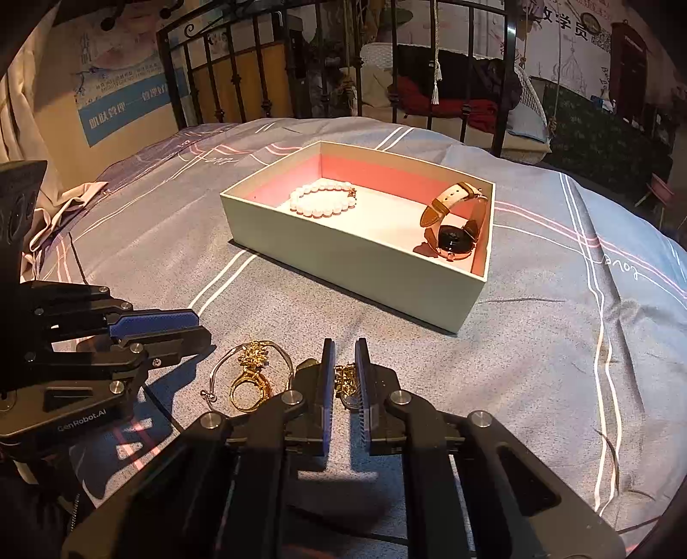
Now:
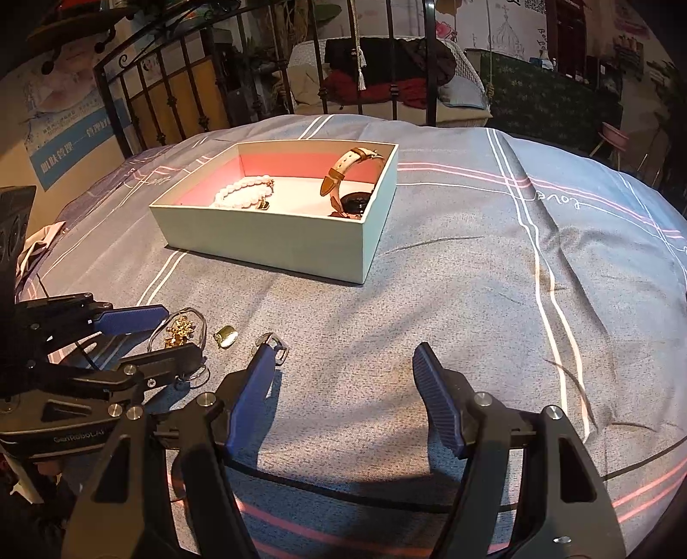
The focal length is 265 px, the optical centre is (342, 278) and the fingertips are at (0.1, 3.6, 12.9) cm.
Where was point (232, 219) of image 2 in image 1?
[319, 234]
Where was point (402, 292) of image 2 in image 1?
[496, 351]
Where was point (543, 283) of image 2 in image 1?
[602, 353]
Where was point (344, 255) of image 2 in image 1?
[447, 303]
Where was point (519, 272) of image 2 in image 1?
[586, 341]
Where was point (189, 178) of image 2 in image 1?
[266, 171]
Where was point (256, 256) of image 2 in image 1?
[344, 279]
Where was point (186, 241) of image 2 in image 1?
[257, 241]
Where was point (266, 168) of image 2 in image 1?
[347, 174]
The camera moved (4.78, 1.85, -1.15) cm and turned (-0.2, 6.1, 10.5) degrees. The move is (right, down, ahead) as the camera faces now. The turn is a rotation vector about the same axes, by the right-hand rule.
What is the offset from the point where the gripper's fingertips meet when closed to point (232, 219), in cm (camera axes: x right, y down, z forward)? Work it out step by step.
Match in image 1: (319, 234)
Lens distortion: too large to triangulate
Depth ≈ 16.5 cm
Right of the camera ≈ -7.4 cm
Down from the camera ≈ -4.0 cm
From the fingertips = (right, down, depth) − fingertips = (-7.4, -4.0, 16.5) − (0.1, 3.6, 12.9) = (-7.5, -7.6, 3.6) cm
Would the fingertips close on that exact spot? no
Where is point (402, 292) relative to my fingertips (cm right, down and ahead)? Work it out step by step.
Match in image 1: (496, 351)
Lens distortion: too large to triangulate
Depth ≈ 15.8 cm
Right of the camera = (x − centre x) × depth ÷ focal length = (402 − 342) × 15.8 ÷ 265 = 3.6 cm
Down from the camera = (y − centre y) × depth ÷ focal length = (292 − 278) × 15.8 ÷ 265 = 0.8 cm
From the fingertips = (right, down, depth) − fingertips = (3.6, 0.8, 15.8) − (0.1, 3.6, 12.9) = (3.5, -2.8, 2.9) cm
Would the fingertips close on that exact spot? no
